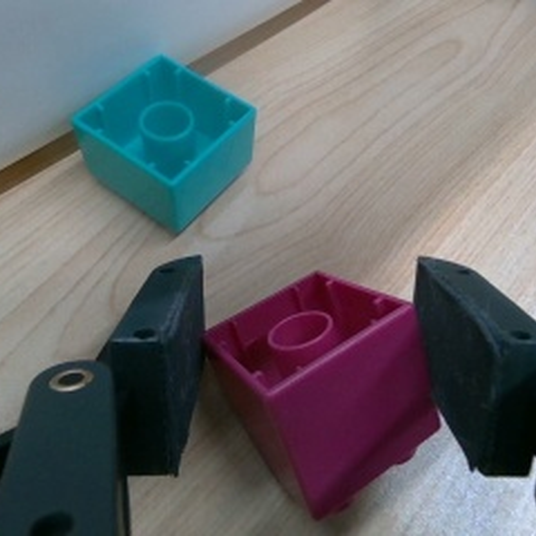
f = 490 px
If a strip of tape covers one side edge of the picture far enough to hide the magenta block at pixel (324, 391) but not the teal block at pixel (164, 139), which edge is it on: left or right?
Right
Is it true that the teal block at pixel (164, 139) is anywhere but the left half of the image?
No
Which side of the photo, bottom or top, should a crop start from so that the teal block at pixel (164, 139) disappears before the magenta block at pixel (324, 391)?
Top
